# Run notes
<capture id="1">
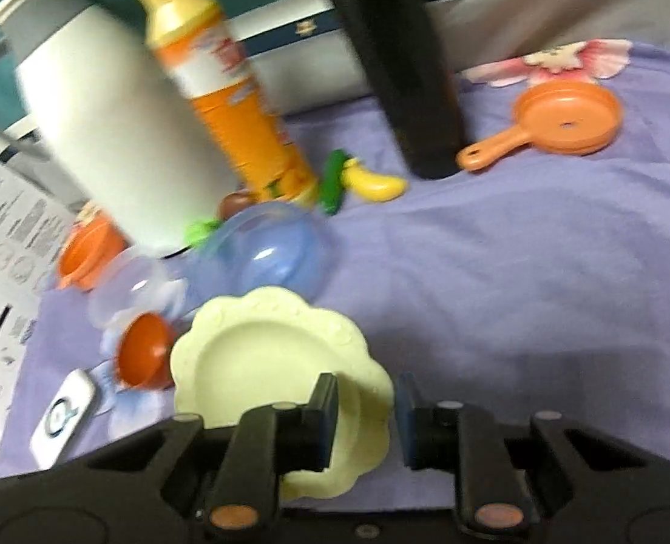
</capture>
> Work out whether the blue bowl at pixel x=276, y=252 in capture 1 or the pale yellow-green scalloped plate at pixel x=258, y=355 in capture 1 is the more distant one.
the blue bowl
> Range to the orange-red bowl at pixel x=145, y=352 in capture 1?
approx. 13.8 inches
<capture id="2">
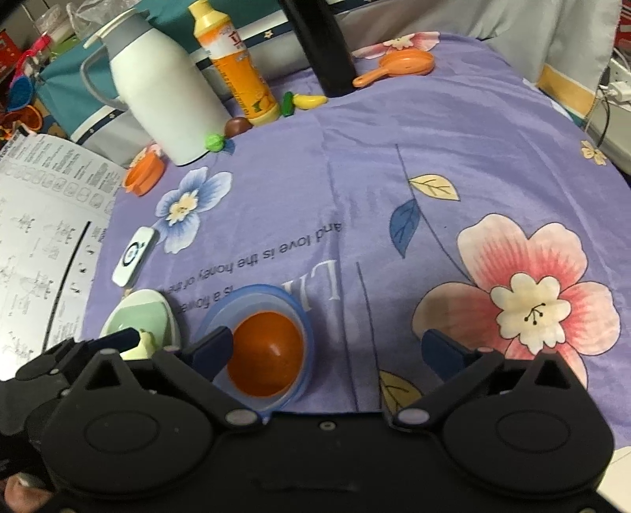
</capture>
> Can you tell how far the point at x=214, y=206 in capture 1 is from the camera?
approx. 17.5 inches
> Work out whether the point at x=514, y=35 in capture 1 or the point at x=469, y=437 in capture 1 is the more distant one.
the point at x=514, y=35 in capture 1
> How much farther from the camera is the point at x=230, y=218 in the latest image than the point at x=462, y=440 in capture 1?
10.7 inches
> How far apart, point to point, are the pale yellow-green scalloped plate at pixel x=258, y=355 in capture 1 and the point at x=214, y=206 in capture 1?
approx. 11.9 inches
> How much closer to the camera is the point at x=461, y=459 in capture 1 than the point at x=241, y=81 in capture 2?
11.6 inches
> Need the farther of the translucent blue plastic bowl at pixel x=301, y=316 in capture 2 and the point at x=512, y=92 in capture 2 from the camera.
the point at x=512, y=92 in capture 2
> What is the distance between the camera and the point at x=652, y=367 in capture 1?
approx. 7.7 inches
